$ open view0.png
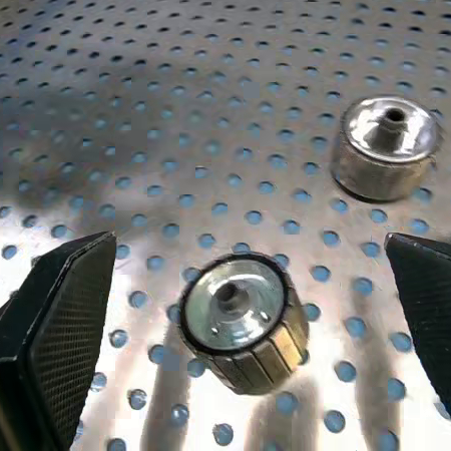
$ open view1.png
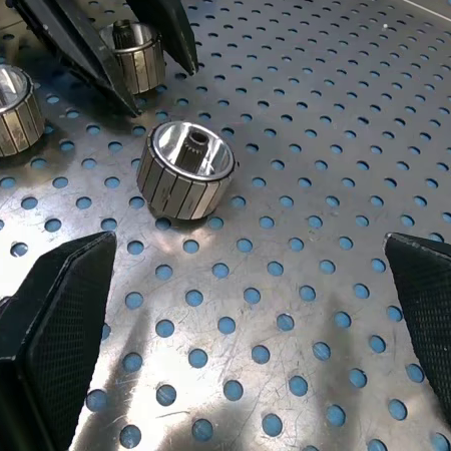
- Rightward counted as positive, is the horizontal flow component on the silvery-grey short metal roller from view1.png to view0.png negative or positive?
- positive
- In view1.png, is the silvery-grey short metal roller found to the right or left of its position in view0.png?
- left
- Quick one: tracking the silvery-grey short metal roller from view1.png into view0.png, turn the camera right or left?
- right
